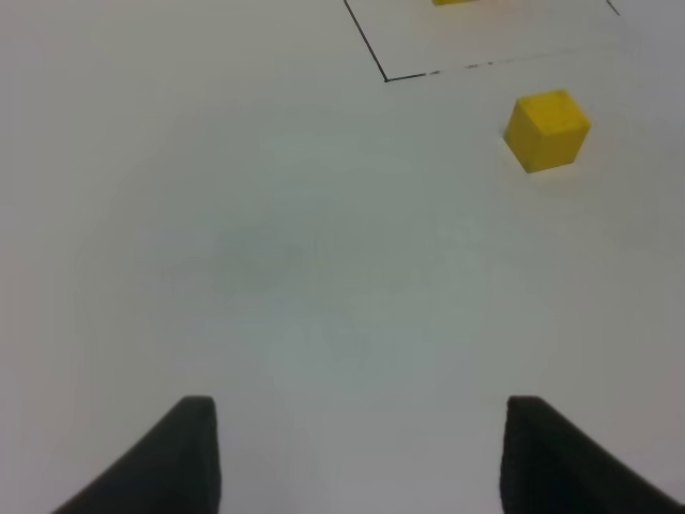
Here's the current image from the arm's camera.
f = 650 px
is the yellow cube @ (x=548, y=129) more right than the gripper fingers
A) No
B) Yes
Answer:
B)
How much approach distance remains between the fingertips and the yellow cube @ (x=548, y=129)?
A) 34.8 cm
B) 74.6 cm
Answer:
A)
